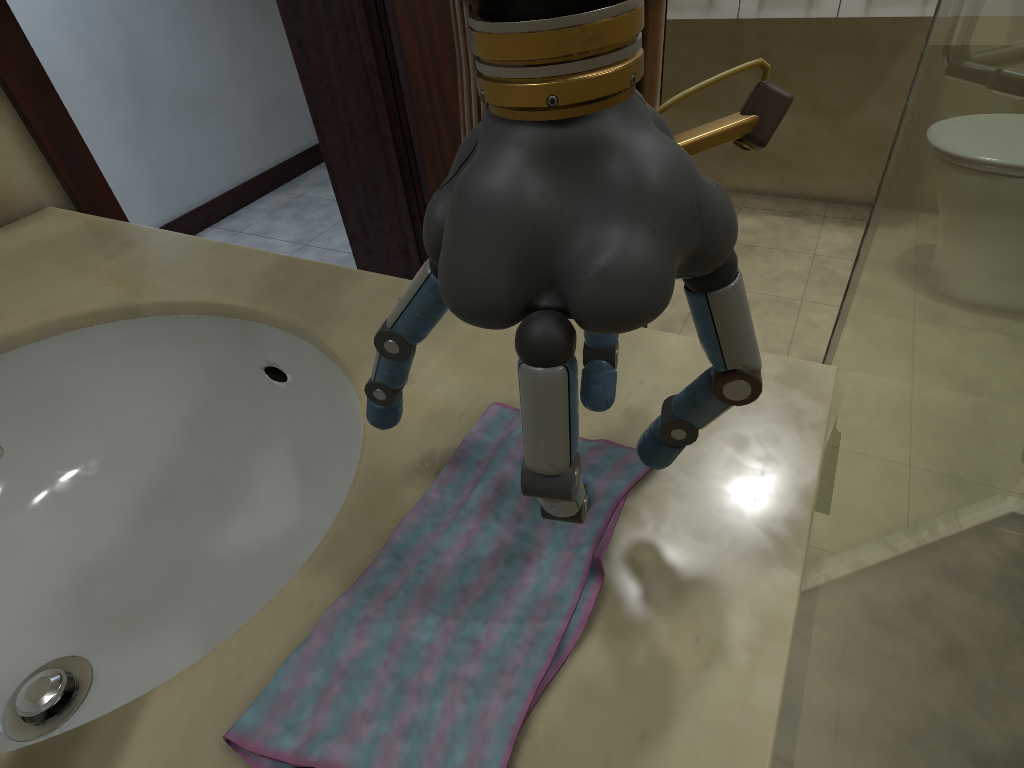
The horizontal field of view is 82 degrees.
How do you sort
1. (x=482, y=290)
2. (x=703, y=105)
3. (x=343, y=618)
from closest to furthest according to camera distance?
1. (x=482, y=290)
2. (x=343, y=618)
3. (x=703, y=105)

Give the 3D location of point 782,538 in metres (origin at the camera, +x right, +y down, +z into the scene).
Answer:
(0.156, 0.089, 0.341)

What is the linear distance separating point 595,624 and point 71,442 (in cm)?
63.1

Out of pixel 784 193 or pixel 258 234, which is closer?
pixel 784 193

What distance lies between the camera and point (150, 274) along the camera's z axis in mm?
668

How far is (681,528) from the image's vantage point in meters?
0.353

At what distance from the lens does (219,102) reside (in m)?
2.634

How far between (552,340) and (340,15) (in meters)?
1.510

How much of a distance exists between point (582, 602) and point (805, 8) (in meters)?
1.998

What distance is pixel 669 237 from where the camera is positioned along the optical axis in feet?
0.665

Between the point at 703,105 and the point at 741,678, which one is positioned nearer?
the point at 741,678

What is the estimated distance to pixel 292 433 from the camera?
2.074 feet

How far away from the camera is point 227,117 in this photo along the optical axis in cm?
268.5

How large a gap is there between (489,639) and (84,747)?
0.673 ft

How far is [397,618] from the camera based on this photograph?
1.044 feet

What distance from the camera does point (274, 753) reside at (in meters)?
0.275

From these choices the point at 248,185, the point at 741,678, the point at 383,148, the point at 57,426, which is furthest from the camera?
the point at 248,185

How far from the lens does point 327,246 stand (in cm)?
245.7

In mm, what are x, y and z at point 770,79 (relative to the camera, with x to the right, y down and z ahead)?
(948, -1117, 2166)

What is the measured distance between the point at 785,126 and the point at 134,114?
2532 millimetres

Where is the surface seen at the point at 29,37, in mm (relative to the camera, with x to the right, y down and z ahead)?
(-1623, -1165, 1985)

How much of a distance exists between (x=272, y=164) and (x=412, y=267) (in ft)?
5.371
